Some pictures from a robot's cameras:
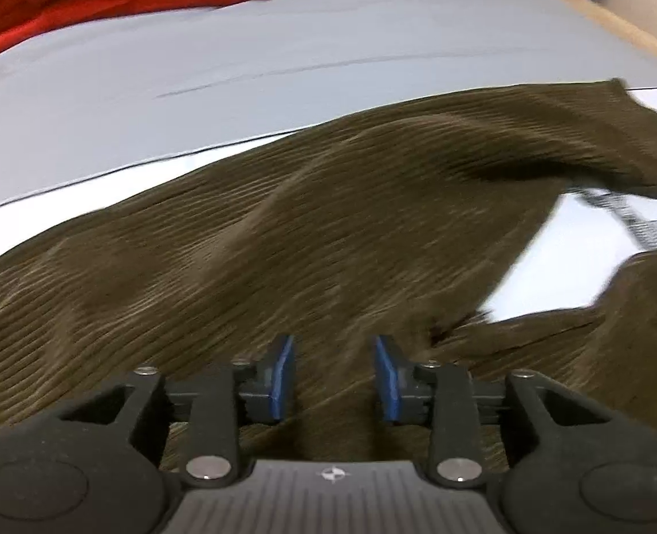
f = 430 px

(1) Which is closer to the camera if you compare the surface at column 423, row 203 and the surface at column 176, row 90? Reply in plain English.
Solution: Between the surface at column 423, row 203 and the surface at column 176, row 90, the one more in the foreground is the surface at column 423, row 203.
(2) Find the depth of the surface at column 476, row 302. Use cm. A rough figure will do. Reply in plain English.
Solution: The distance between the lens and the surface at column 476, row 302 is 25 cm.
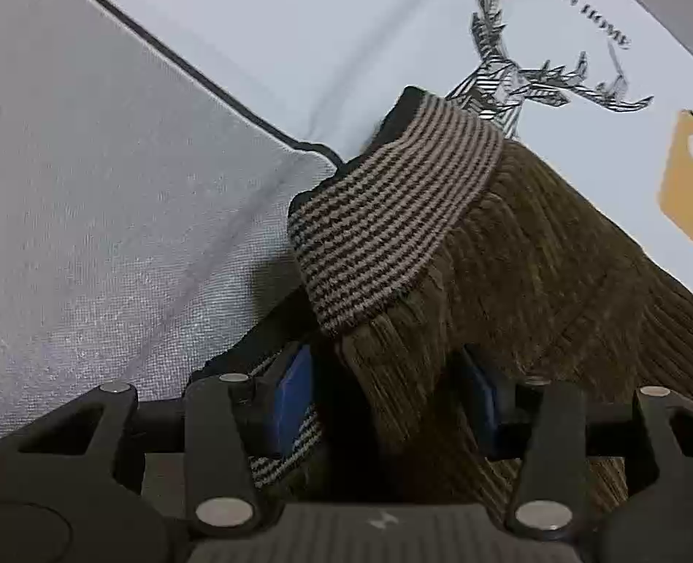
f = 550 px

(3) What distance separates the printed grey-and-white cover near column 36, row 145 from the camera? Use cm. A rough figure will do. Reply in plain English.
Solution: Seen from the camera, the printed grey-and-white cover near column 36, row 145 lies at a depth of 20 cm.
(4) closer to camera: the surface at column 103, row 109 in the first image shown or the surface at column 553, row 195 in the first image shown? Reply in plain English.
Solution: Weighing the surface at column 103, row 109 in the first image shown against the surface at column 553, row 195 in the first image shown for camera distance, the nearer is the surface at column 553, row 195 in the first image shown.
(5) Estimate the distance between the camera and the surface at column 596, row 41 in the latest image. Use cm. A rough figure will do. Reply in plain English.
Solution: The surface at column 596, row 41 in the latest image appears at a camera distance of 32 cm.
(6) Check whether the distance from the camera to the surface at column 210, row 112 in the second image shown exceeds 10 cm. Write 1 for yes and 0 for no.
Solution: 1
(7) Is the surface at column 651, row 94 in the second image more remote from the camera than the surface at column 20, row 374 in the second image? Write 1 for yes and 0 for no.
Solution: 1
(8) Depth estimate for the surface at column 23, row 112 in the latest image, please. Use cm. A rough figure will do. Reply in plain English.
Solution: In camera coordinates, the surface at column 23, row 112 in the latest image has a depth of 20 cm.
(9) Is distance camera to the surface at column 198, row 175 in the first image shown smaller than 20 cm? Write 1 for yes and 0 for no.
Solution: 0
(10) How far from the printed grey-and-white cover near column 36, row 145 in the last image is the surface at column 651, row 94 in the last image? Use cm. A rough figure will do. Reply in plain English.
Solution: The distance from the surface at column 651, row 94 in the last image to the printed grey-and-white cover near column 36, row 145 in the last image is 37 cm.
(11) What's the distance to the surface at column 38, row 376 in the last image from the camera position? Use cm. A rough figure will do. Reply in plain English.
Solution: The surface at column 38, row 376 in the last image sits 18 cm from the camera.
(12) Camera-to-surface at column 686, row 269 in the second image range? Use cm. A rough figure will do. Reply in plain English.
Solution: The surface at column 686, row 269 in the second image sits 29 cm from the camera.
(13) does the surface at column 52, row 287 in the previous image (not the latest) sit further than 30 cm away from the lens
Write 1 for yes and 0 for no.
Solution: 0
